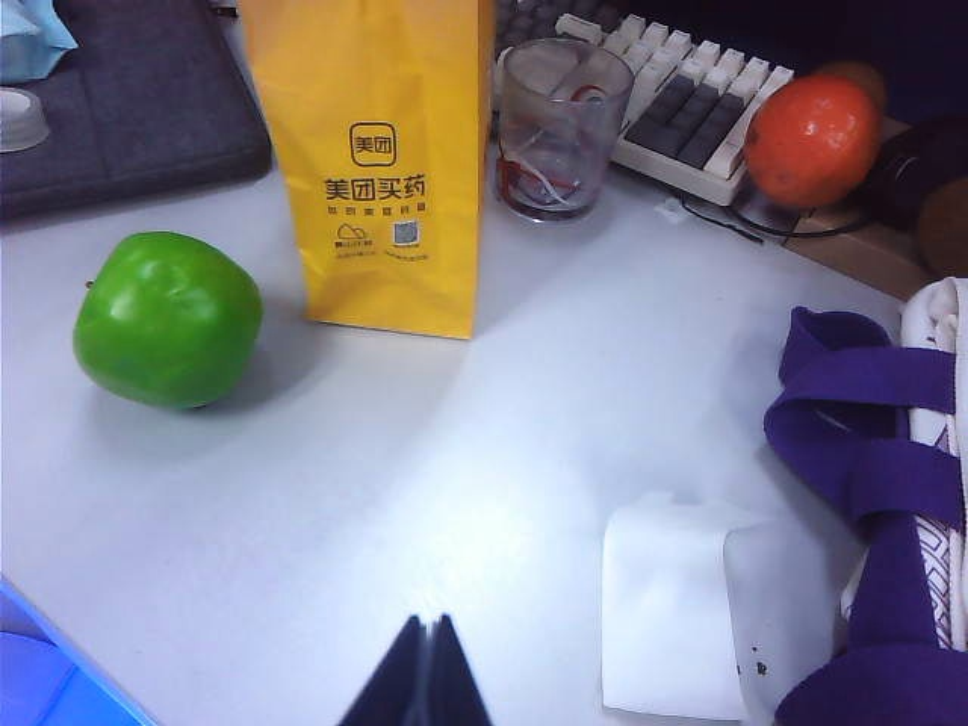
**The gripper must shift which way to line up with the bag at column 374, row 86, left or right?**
left

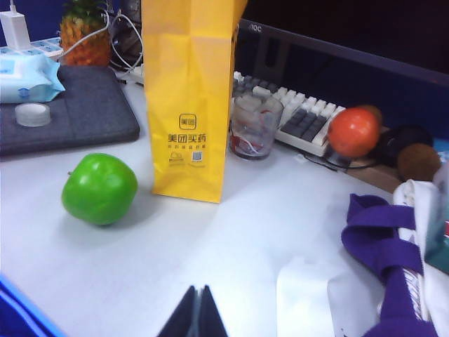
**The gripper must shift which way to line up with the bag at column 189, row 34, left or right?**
left

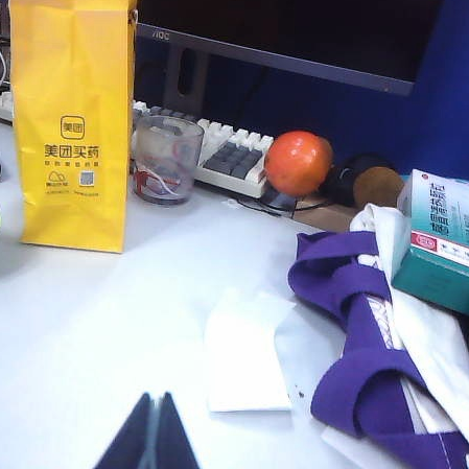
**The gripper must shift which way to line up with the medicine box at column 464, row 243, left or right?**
right

